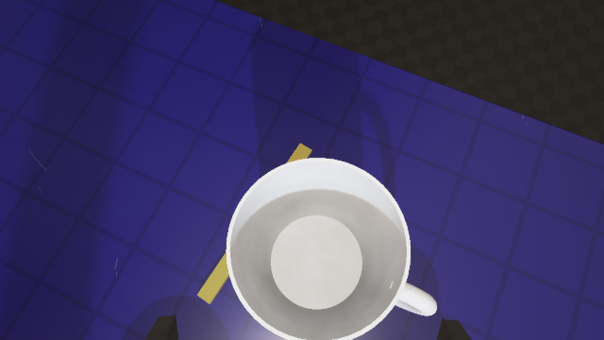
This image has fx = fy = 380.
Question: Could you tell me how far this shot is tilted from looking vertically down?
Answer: 18 deg.

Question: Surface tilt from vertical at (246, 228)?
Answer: 3 deg.

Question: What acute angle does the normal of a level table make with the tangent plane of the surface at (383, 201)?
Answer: 2 deg.

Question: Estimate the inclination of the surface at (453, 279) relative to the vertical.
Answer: 90 deg.

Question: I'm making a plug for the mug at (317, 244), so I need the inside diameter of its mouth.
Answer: 8.9 centimeters.

